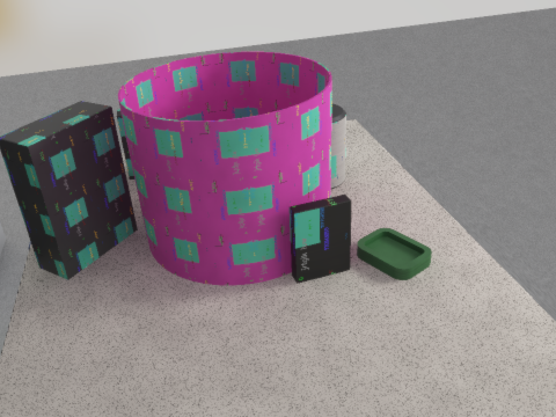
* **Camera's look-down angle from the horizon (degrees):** 31
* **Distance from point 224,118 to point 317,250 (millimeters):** 266
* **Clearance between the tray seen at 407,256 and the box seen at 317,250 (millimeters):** 20
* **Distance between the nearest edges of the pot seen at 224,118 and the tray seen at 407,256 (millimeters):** 41
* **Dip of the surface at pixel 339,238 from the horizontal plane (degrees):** 90
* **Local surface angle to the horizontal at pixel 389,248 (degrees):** 0
